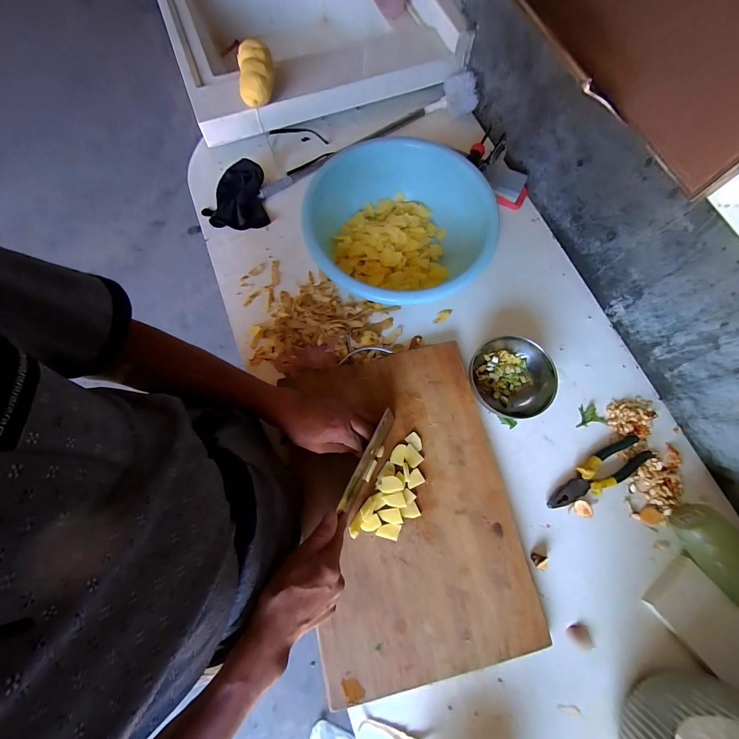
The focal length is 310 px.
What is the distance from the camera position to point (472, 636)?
45.5 cm

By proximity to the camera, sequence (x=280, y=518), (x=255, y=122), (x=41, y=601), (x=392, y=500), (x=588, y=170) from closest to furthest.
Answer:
(x=41, y=601), (x=280, y=518), (x=392, y=500), (x=588, y=170), (x=255, y=122)

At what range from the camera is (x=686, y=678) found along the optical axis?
1.402 feet

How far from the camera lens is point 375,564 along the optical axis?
1.574ft

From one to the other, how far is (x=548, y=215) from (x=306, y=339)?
0.571 m

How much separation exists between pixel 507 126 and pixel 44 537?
36.78 inches

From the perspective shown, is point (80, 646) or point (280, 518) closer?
point (80, 646)

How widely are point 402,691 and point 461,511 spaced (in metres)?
0.264

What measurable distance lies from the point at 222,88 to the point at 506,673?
1.197 m

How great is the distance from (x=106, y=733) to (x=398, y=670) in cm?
40.4

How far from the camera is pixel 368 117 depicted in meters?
0.756

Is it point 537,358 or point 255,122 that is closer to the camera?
point 537,358

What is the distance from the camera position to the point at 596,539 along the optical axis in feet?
1.671

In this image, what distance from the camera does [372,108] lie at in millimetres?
740

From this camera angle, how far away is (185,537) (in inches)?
9.87

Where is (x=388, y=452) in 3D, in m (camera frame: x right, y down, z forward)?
(0.031, 0.138, 0.522)

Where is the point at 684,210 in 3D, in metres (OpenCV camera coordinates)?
(0.446, -0.225, 0.442)

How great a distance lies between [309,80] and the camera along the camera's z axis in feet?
2.250

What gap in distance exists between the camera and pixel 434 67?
0.700m

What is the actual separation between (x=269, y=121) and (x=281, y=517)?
785 mm

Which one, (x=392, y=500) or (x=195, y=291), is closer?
(x=392, y=500)

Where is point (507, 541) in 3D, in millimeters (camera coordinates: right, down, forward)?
(216, 269, 489)

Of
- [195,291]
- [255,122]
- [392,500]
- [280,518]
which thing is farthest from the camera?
[195,291]
